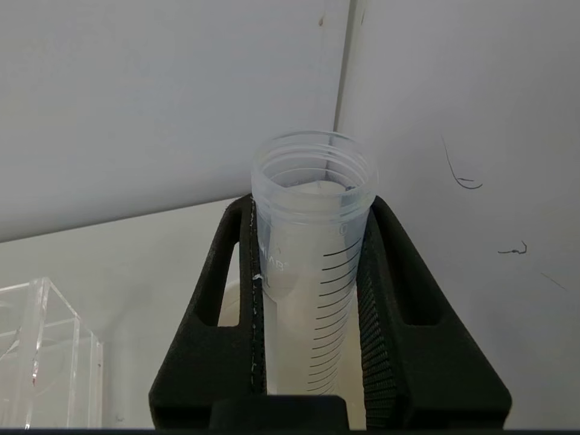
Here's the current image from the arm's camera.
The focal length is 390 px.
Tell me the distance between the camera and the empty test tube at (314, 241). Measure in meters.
0.107 m
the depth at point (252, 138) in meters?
0.297 m
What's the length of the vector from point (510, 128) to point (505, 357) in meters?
0.105 m
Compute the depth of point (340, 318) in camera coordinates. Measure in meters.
0.130 m
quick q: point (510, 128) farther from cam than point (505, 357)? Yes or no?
No
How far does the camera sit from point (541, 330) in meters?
0.161 m
